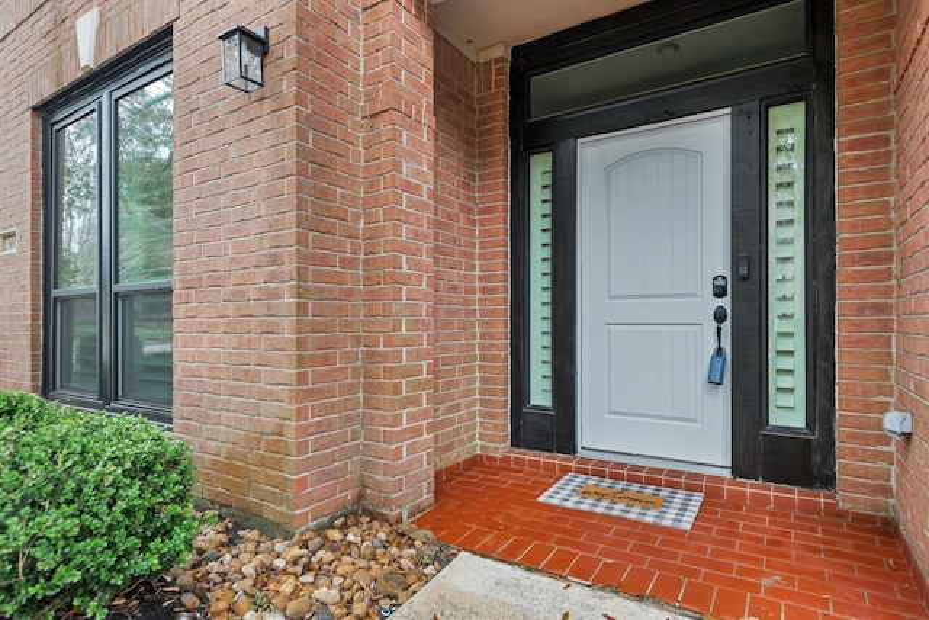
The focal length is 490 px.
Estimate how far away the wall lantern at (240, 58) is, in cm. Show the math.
Edges: (243, 25), (243, 92)
Actual size ≈ 28.5 cm
Size in the image = 92 − 25 = 67 px
Distance = focal length × actual size / size in the image = 490 × 28.5 / 67 = 208.4 cm
